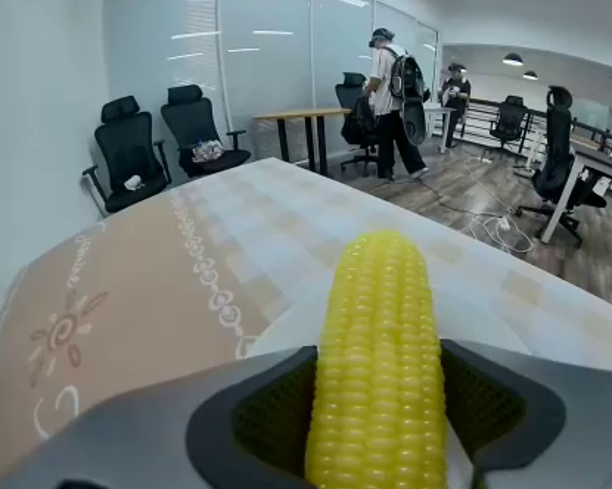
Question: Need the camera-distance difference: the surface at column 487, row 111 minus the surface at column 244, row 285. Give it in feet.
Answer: 9.9

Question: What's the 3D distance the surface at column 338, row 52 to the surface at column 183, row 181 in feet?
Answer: 7.8

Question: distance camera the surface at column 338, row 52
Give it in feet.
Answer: 7.6

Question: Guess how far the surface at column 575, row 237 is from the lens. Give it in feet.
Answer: 2.9

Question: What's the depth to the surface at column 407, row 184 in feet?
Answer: 6.7

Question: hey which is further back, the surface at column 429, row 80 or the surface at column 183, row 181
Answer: surface at column 429, row 80

